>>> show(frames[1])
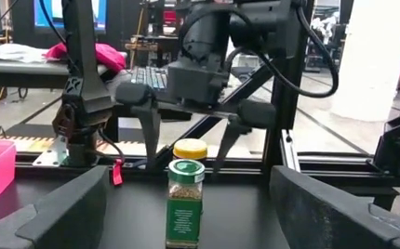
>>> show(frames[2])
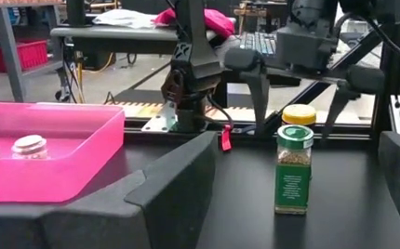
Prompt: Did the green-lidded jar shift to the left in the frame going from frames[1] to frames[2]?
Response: No

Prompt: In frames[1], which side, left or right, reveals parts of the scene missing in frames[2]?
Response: Right

